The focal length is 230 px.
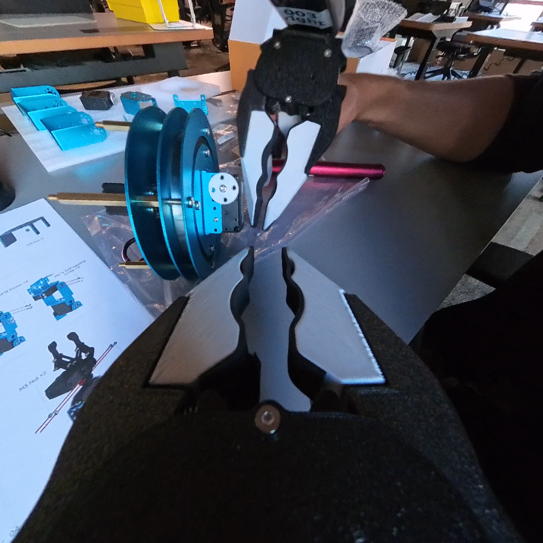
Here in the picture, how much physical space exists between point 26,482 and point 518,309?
38.2 cm

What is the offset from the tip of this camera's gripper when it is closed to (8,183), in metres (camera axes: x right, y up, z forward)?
(-0.324, 0.094, 0.128)

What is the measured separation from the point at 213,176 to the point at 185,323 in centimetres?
10.9

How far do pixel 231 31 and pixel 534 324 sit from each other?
683 millimetres

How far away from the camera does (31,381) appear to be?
14.9 cm

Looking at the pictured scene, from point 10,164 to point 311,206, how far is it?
0.41 metres

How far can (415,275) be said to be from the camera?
0.22 m

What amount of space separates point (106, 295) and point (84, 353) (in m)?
0.05

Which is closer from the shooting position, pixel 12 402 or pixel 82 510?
pixel 82 510

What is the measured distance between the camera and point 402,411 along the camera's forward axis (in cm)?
5.7

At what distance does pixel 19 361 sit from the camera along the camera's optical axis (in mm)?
156

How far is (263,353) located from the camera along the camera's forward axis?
0.550 ft

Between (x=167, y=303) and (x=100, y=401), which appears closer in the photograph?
(x=100, y=401)

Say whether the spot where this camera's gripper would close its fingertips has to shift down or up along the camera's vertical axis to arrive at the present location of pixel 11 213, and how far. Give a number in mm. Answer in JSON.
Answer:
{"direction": "up", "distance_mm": 48}

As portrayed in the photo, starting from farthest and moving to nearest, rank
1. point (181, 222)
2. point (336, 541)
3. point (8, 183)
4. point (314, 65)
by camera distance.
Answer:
1. point (8, 183)
2. point (314, 65)
3. point (181, 222)
4. point (336, 541)

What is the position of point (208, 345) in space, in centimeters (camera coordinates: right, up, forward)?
(-2.0, -2.4, 7.3)

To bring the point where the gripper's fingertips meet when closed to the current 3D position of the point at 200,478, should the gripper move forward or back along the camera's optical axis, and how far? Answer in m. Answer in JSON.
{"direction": "back", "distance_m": 0.110}

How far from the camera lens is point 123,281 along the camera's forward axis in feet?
0.65

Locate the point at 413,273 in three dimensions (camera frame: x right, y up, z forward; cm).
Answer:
(13.7, -0.2, 22.0)

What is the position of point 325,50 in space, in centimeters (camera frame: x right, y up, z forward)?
(4.3, 17.8, 18.3)

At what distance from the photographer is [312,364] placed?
68mm

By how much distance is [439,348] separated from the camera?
0.29m

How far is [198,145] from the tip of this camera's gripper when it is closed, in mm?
84

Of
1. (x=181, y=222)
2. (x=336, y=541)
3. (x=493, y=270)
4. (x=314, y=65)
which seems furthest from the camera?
(x=493, y=270)

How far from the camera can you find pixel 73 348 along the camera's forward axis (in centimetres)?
16.3

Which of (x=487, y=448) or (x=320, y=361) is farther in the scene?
(x=487, y=448)

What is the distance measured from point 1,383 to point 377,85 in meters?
0.42
